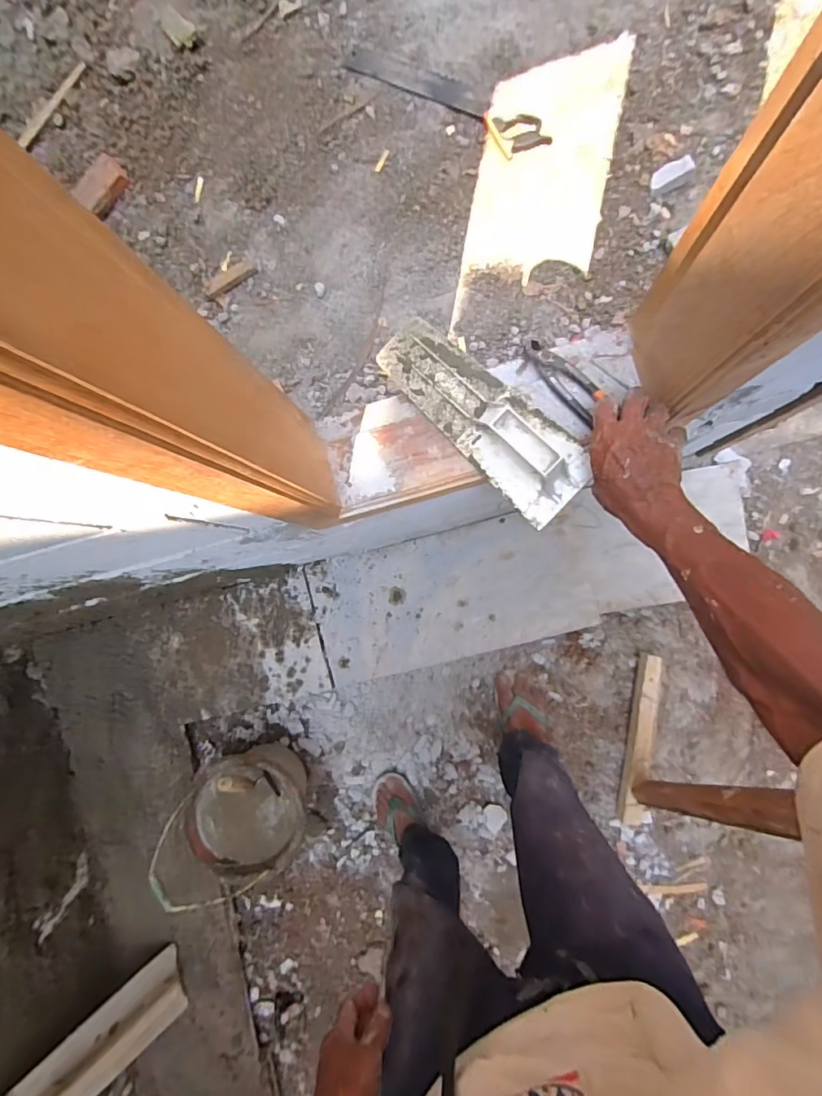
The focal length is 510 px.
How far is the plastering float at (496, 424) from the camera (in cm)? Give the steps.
Edge pixels: (398, 332), (569, 502)
Actual size ≈ 29.0 cm
Size in the image = √((569 - 398)² + (502 - 332)²) = 241 px
Depth = focal length × actual size / size in the image = 510 × 29.0 / 241 = 61.4 cm
